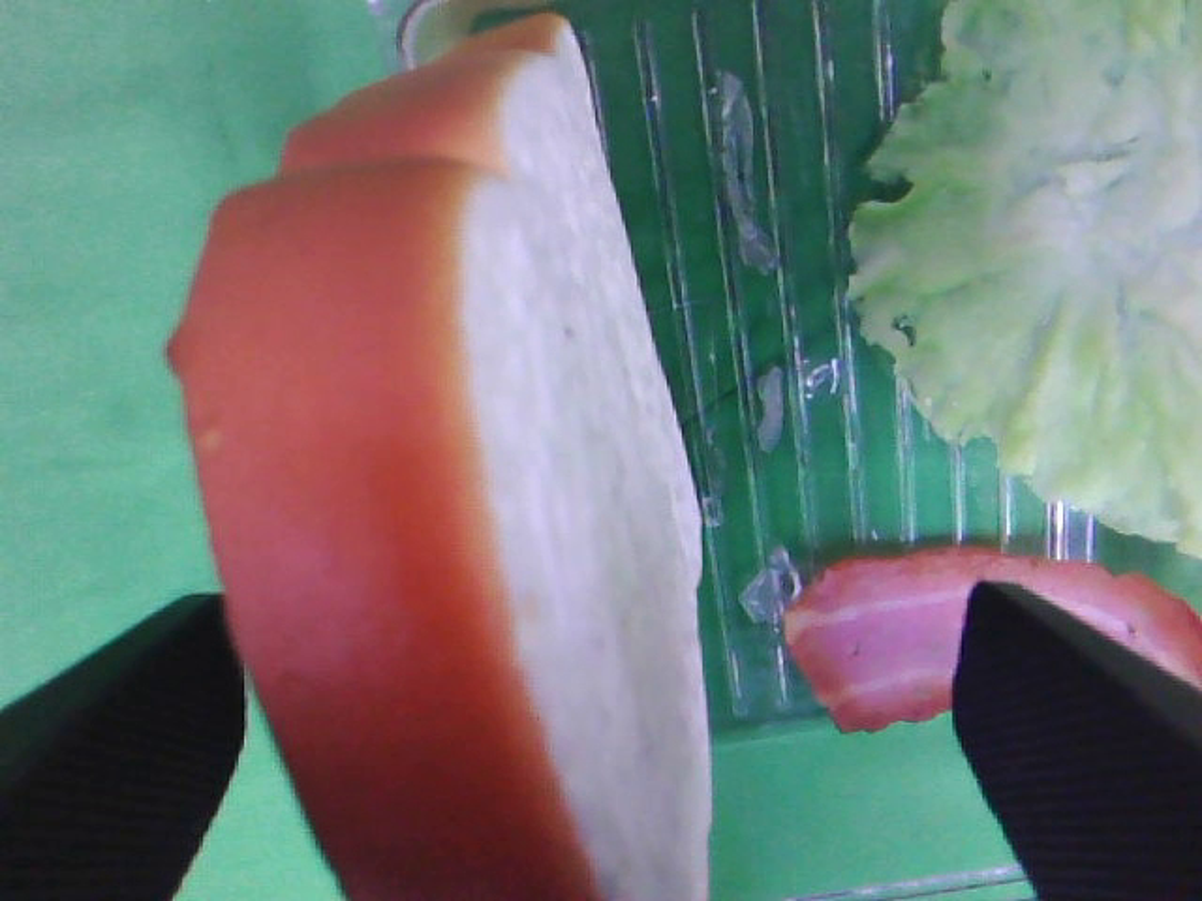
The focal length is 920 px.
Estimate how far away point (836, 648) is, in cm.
22.2
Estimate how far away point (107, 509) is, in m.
0.209
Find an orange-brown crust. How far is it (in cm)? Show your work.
Location: (320, 361)
Edges: (220, 570), (489, 529)
Span in pixels = √((489 - 220)² + (570 - 529)²) = 272 px
Actual span ≈ 1.8 cm
Distance from the camera = focal length · actual span / span in pixels = 920 · 1.8 / 272 = 6.1 cm
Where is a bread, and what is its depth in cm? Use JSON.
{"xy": [444, 468], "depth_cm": 6.1}
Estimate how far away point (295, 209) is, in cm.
6.6
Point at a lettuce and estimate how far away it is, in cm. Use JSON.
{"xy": [1028, 280], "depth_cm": 19.2}
